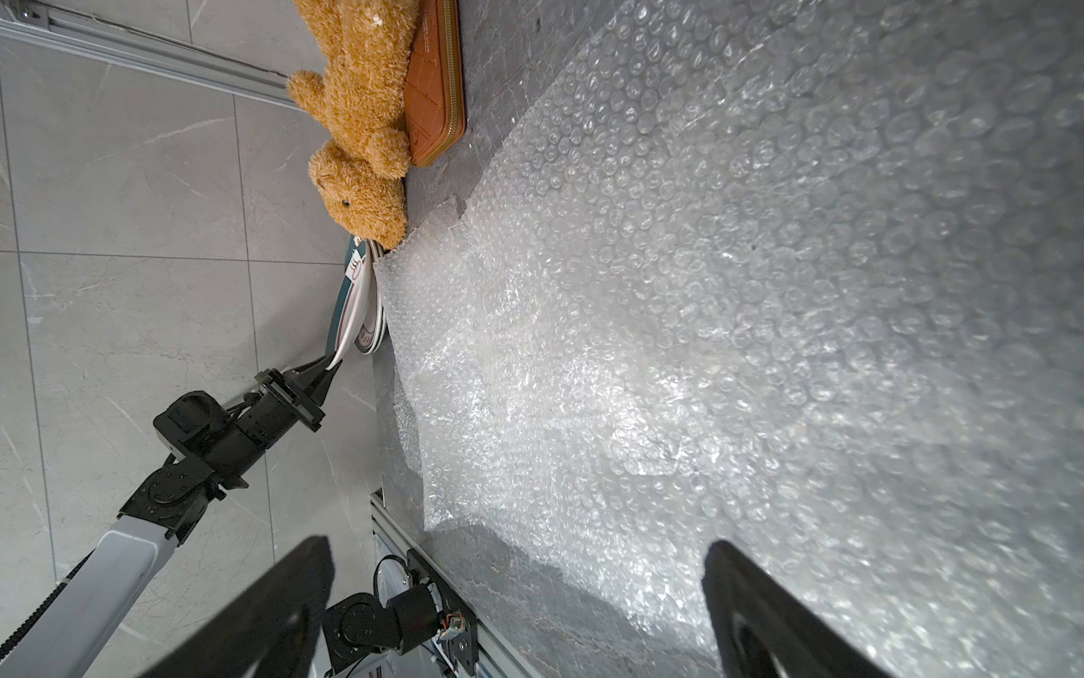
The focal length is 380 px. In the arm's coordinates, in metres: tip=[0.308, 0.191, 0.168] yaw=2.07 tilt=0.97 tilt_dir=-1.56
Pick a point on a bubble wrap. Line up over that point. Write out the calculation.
Bubble wrap: pixel (735, 323)
Where the gripper would land: (768, 439)
Gap right in the image ≈ -0.017 m
Gap up in the image ≈ 0.053 m
Image right, in the arm's axes = (cos(yaw), sin(yaw)) = (cos(2.07), sin(2.07)) = (-0.479, 0.878)
Image up, in the arm's axes = (-sin(yaw), cos(yaw)) = (-0.878, -0.479)
Move = gap right × image right + gap up × image up = -0.017 × (-0.479, 0.878) + 0.053 × (-0.878, -0.479) = (-0.038, -0.040) m
Goal = tip + move = (0.308, 0.191) + (-0.038, -0.040) = (0.270, 0.151) m
Distance to move = √((-0.038)² + (-0.040)²) = 0.055 m
Lined up to begin with (within 0.02 m)? 0.055 ≥ 0.02, so no
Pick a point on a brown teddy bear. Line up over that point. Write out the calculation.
Brown teddy bear: pixel (363, 31)
Where the gripper would land: (768, 439)
Gap right in the image ≈ -0.320 m
Gap up in the image ≈ 0.301 m
Image right, in the arm's axes = (cos(yaw), sin(yaw)) = (cos(2.07), sin(2.07)) = (-0.479, 0.878)
Image up, in the arm's axes = (-sin(yaw), cos(yaw)) = (-0.878, -0.479)
Move = gap right × image right + gap up × image up = -0.320 × (-0.479, 0.878) + 0.301 × (-0.878, -0.479) = (-0.111, -0.425) m
Goal = tip + move = (0.308, 0.191) + (-0.111, -0.425) = (0.197, -0.234) m
Distance to move = √((-0.111)² + (-0.425)²) = 0.439 m
Lined up to begin with (within 0.02 m)? 0.439 ≥ 0.02, so no
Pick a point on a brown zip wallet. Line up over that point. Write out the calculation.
Brown zip wallet: pixel (435, 72)
Where the gripper would land: (768, 439)
Gap right in the image ≈ -0.301 m
Gap up in the image ≈ 0.280 m
Image right, in the arm's axes = (cos(yaw), sin(yaw)) = (cos(2.07), sin(2.07)) = (-0.479, 0.878)
Image up, in the arm's axes = (-sin(yaw), cos(yaw)) = (-0.878, -0.479)
Move = gap right × image right + gap up × image up = -0.301 × (-0.479, 0.878) + 0.280 × (-0.878, -0.479) = (-0.102, -0.398) m
Goal = tip + move = (0.308, 0.191) + (-0.102, -0.398) = (0.206, -0.207) m
Distance to move = √((-0.102)² + (-0.398)²) = 0.411 m
Lined up to begin with (within 0.02 m)? 0.411 ≥ 0.02, so no
